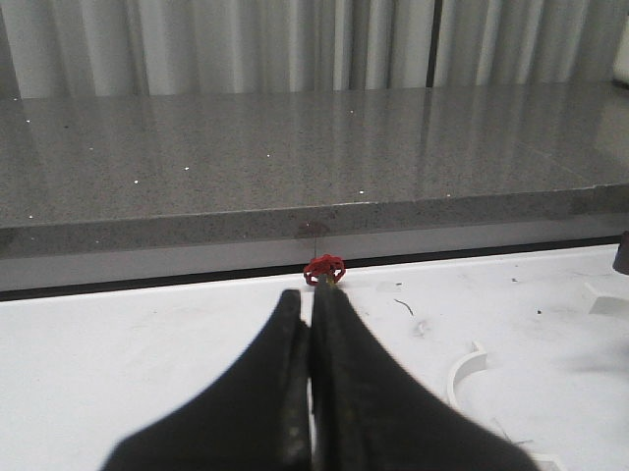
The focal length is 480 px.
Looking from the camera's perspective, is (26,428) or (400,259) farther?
(400,259)

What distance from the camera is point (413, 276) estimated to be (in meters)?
0.622

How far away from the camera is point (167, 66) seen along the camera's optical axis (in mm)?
1097

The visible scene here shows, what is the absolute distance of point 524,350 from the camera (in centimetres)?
49.9

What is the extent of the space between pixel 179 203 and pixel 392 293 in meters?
0.286

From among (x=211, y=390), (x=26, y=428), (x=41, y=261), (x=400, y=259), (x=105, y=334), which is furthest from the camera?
(x=400, y=259)

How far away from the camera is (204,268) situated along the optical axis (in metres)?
0.611

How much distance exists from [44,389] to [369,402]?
18.98 inches

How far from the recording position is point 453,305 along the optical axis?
1.860 ft

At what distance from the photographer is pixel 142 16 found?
3.436ft

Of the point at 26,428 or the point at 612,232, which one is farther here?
the point at 612,232

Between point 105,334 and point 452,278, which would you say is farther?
point 452,278

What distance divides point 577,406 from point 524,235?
0.914ft

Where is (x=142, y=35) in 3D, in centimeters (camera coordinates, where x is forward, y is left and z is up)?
(107.7, 38.4, 39.5)

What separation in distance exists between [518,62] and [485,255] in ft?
2.595

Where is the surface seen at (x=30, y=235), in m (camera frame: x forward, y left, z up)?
(0.550, 0.322, -0.024)

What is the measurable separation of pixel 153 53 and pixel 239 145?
0.438 meters

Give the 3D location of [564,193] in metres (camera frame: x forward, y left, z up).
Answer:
(0.637, -0.327, 0.026)

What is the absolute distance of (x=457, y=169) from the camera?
0.700 m

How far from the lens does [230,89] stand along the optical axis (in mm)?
1162

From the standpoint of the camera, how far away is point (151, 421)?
421 millimetres

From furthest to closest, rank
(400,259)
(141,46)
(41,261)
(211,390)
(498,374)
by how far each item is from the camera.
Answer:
1. (141,46)
2. (400,259)
3. (41,261)
4. (498,374)
5. (211,390)

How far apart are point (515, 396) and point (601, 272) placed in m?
0.279
